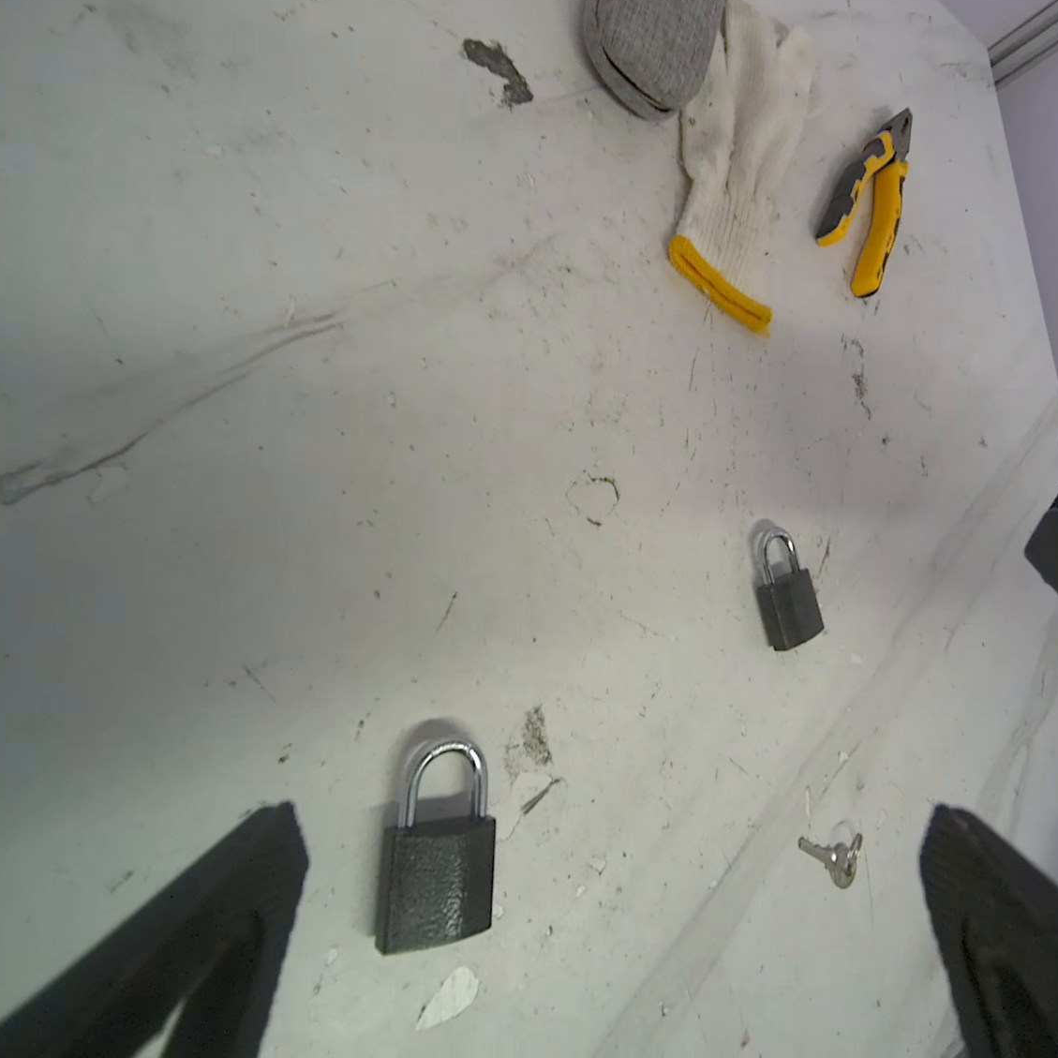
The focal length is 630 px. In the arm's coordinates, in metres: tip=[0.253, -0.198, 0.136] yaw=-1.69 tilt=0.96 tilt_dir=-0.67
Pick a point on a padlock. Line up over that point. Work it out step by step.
Padlock: at (439, 856)
Spot straight below the gripper: (371, 782)
Offset right in the picture ≈ 0.017 m
Offset up in the picture ≈ -0.018 m
Picture right, in the arm's axes = (cos(yaw), sin(yaw)) = (cos(-1.69), sin(-1.69)) = (-0.119, -0.993)
Picture up, in the arm's axes = (-sin(yaw), cos(yaw)) = (0.993, -0.119)
Move = offset right * picture right + offset up * picture up = 0.017 * (-0.119, -0.993) + (-0.018) * (0.993, -0.119) = (-0.020, -0.015) m
Goal = tip + move = (0.253, -0.198) + (-0.020, -0.015) = (0.233, -0.213) m
Distance to move = sqrt((-0.020)^2 + (-0.015)^2) = 0.025 m
Lined up to begin with (within 0.02 m)? 0.025 >= 0.02, so no
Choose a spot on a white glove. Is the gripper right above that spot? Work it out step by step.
White glove: at (744, 114)
Spot straight below the gripper: (371, 782)
Offset right in the picture ≈ 0.151 m
Offset up in the picture ≈ 0.298 m
Picture right, in the arm's axes = (cos(yaw), sin(yaw)) = (cos(-1.69), sin(-1.69)) = (-0.119, -0.993)
Picture up, in the arm's axes = (-sin(yaw), cos(yaw)) = (0.993, -0.119)
Move = offset right * picture right + offset up * picture up = 0.151 * (-0.119, -0.993) + 0.298 * (0.993, -0.119) = (0.278, -0.185) m
Goal = tip + move = (0.253, -0.198) + (0.278, -0.185) = (0.531, -0.383) m
Distance to move = sqrt(0.278^2 + (-0.185)^2) = 0.334 m
Lined up (within 0.02 m)? 0.334 >= 0.02, so no
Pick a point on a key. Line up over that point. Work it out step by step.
Key: at (838, 856)
Spot straight below the gripper: (371, 782)
Offset right in the picture ≈ 0.217 m
Offset up in the picture ≈ -0.045 m
Picture right, in the arm's axes = (cos(yaw), sin(yaw)) = (cos(-1.69), sin(-1.69)) = (-0.119, -0.993)
Picture up, in the arm's axes = (-sin(yaw), cos(yaw)) = (0.993, -0.119)
Move = offset right * picture right + offset up * picture up = 0.217 * (-0.119, -0.993) + (-0.045) * (0.993, -0.119) = (-0.071, -0.210) m
Goal = tip + move = (0.253, -0.198) + (-0.071, -0.210) = (0.182, -0.408) m
Distance to move = sqrt((-0.071)^2 + (-0.210)^2) = 0.222 m
Lined up to begin with (within 0.02 m)? 0.222 >= 0.02, so no
